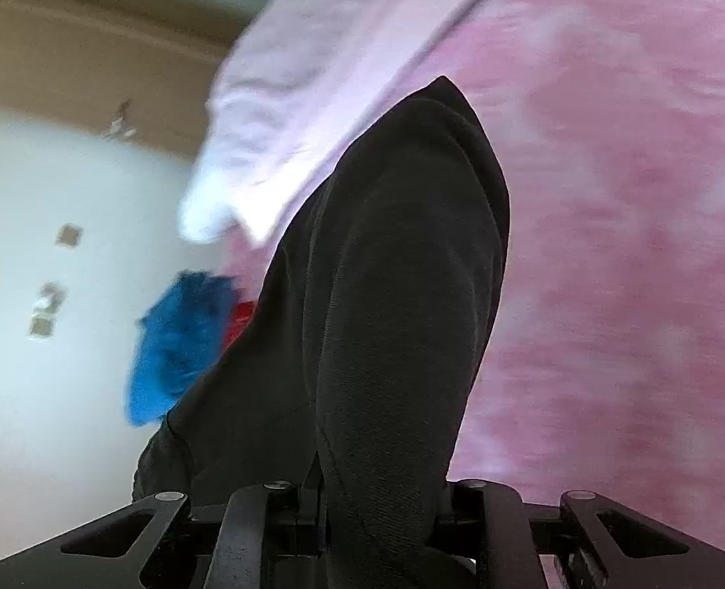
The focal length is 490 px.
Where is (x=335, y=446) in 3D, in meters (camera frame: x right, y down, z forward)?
(-0.006, 0.032, 0.101)

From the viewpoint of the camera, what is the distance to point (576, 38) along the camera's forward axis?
377 mm

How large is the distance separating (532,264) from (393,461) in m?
0.300

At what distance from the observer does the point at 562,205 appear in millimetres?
353

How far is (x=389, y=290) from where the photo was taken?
0.368 ft

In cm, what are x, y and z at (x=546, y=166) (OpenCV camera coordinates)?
(14.8, -10.7, 37.8)

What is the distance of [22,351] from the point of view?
153.3 cm

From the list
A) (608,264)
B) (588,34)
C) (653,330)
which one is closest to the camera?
(653,330)

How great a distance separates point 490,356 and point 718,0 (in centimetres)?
34.0

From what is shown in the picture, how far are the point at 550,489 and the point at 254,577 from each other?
0.934 ft

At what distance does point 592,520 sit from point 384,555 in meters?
0.041

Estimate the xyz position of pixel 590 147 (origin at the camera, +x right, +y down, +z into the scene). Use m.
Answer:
(0.172, -0.116, 0.341)

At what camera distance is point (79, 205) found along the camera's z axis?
178.8cm

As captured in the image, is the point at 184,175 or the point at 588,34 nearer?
the point at 588,34

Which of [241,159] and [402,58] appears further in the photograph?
[241,159]

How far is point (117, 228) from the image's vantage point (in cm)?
185.5

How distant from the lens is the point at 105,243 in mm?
1813

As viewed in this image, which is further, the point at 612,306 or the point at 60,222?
the point at 60,222

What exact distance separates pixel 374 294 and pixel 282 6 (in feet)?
2.595

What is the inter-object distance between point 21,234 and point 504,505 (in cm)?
208.6

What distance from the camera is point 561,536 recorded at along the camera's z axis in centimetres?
8.0

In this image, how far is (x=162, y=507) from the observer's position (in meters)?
0.083

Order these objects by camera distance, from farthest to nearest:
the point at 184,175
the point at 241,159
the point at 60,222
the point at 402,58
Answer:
the point at 184,175 → the point at 60,222 → the point at 241,159 → the point at 402,58
